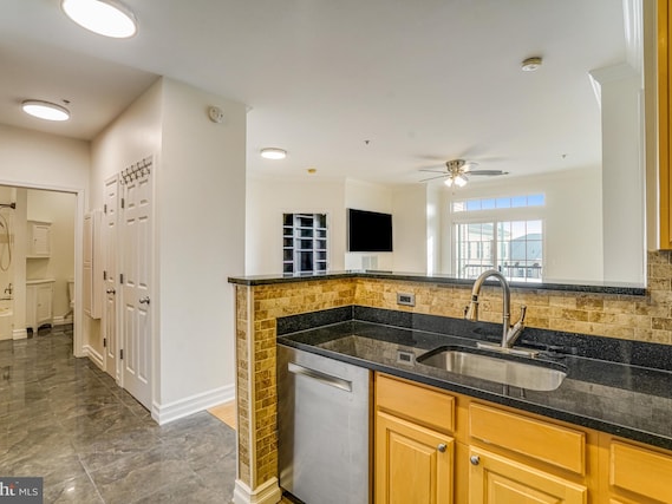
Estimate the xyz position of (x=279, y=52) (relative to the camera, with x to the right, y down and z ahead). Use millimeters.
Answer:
(-393, -1387, 2463)

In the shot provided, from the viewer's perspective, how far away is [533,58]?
2529 millimetres

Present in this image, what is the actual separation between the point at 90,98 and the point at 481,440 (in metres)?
3.92

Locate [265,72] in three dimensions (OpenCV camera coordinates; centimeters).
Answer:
(-55, -139, 274)

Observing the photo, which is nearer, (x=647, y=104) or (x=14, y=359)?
(x=647, y=104)

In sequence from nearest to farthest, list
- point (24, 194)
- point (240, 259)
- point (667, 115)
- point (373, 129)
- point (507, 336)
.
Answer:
point (667, 115)
point (507, 336)
point (240, 259)
point (373, 129)
point (24, 194)

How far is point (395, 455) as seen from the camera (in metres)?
1.42

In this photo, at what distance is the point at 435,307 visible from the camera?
1.88m

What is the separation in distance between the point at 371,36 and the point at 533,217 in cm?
585

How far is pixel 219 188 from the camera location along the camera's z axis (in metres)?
3.08

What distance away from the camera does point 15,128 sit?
3.96 meters

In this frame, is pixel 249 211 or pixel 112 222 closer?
pixel 112 222

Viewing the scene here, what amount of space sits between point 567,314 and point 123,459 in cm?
268

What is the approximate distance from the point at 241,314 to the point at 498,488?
1.28 m

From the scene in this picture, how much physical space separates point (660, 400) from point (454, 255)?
7.02 m

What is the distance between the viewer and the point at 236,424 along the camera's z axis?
1.85 metres

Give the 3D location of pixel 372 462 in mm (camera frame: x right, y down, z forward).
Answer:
(155, 889, 1494)

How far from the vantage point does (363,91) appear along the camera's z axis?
10.2ft

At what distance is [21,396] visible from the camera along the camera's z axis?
10.4ft

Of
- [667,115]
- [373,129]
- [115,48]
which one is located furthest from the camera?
[373,129]

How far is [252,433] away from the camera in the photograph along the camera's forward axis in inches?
70.0

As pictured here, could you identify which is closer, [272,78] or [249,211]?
[272,78]

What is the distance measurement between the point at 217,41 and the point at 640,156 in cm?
298
